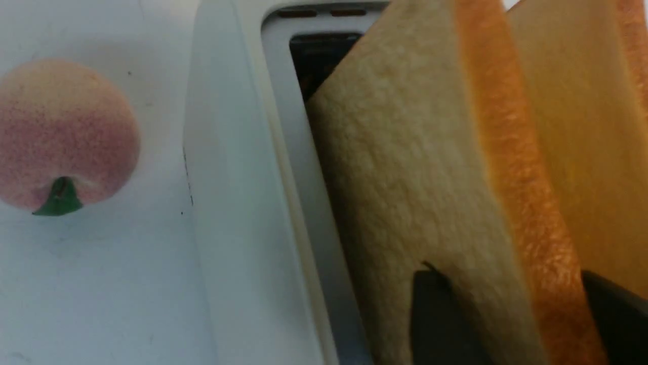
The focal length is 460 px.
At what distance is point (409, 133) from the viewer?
0.110 m

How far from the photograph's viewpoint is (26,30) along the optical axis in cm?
29.9

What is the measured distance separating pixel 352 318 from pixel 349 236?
0.026m

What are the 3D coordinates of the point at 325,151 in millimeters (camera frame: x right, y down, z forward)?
(0, -12, 154)

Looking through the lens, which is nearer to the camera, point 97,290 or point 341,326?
point 341,326

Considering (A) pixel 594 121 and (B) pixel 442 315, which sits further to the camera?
(A) pixel 594 121

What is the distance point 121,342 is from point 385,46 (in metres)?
0.233

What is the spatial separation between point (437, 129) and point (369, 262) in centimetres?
5.2

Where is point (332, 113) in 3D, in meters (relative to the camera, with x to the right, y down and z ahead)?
(0.002, -0.024, 0.145)

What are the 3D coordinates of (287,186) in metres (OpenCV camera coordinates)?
(-0.011, -0.001, 0.131)

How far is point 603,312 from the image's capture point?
98 mm

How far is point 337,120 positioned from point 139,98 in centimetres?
21.4

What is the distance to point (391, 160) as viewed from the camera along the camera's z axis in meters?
0.118

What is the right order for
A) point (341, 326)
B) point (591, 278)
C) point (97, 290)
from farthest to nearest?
1. point (97, 290)
2. point (341, 326)
3. point (591, 278)

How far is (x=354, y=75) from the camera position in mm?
129

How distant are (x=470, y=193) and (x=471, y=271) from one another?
17 millimetres

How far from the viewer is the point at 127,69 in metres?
0.312

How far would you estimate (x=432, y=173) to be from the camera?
0.341ft

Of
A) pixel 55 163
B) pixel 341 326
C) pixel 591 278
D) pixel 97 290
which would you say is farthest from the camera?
pixel 97 290

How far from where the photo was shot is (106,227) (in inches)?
10.93

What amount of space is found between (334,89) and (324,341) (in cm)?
7.4

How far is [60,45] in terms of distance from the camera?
0.303m

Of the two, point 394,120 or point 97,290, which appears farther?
point 97,290
